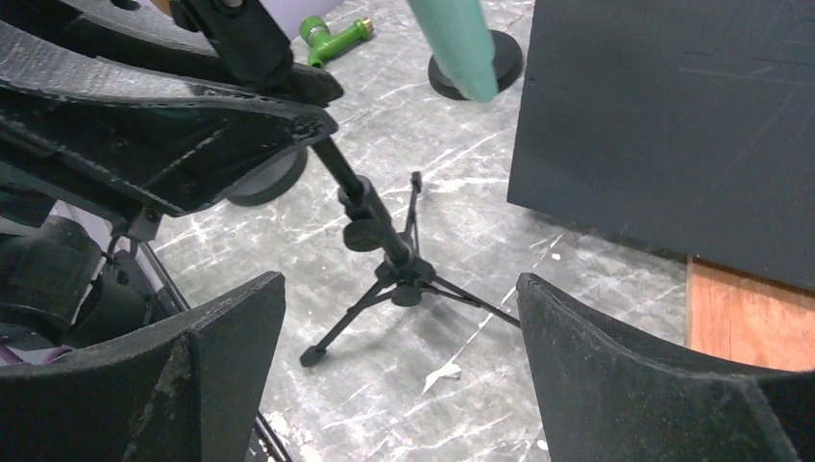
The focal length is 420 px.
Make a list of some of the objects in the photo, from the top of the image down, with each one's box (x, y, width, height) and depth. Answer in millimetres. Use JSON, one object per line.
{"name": "black panel", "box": [508, 0, 307, 289], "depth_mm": 251}
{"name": "green plastic pipe", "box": [300, 16, 74, 51], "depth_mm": 571}
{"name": "black round base", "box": [428, 30, 97, 70], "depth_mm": 467}
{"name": "black tripod stand", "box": [300, 139, 220, 228], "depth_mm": 290}
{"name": "wooden board", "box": [687, 259, 128, 112], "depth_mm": 276}
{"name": "black round base", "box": [300, 346, 27, 22], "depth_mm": 335}

